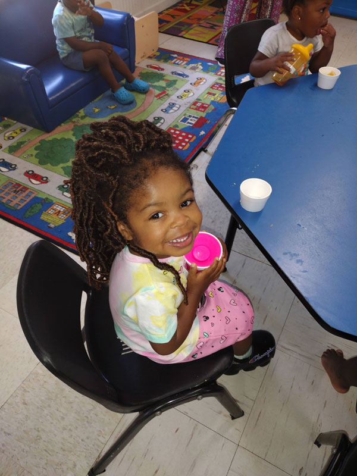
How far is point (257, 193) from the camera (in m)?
1.07
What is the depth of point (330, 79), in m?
1.58
